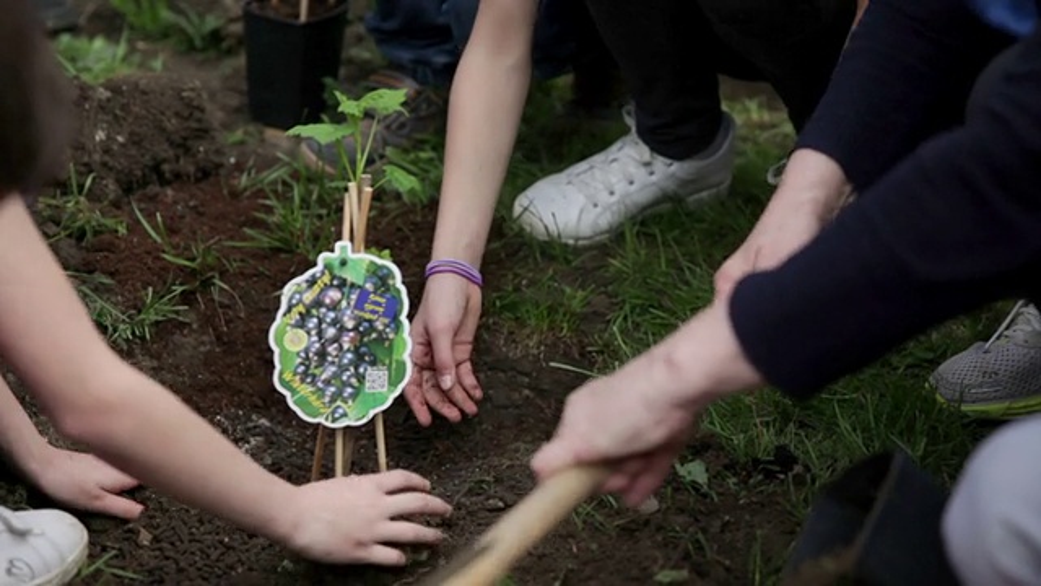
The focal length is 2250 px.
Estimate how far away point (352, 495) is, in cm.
199.8
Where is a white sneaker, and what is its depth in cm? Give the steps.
Position in the image: (622, 188)
Edge pixels: (516, 220), (732, 155)
Size in the image = sqrt((732 - 516)^2 + (220 - 155)^2) = 226 px
Actual size: about 26.1 cm
Distance = focal length * actual size / size in the image = 2250 * 26.1 / 226 = 259.8 cm
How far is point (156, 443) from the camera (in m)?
1.876
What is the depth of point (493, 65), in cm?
232.0
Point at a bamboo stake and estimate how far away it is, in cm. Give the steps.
Position in the image: (361, 248)
Edge pixels: (361, 176), (381, 469)
Size in the image = sqrt((381 - 361)^2 + (469 - 176)^2) = 294 px
Actual size: about 27.6 cm
Distance = focal length * actual size / size in the image = 2250 * 27.6 / 294 = 211.2 cm
